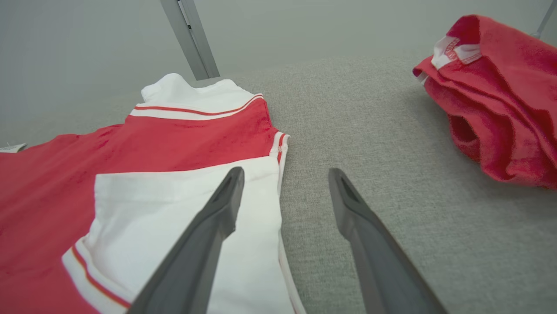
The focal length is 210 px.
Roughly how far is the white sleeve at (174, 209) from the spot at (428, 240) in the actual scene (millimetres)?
168 millimetres.
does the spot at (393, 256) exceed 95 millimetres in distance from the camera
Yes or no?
No.
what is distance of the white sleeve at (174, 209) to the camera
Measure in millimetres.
160 millimetres.
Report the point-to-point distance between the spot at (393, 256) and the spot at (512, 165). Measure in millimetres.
110 millimetres.
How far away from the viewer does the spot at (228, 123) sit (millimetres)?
210 millimetres.
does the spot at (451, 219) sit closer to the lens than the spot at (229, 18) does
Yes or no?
Yes.
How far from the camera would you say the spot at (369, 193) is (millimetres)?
147 millimetres.
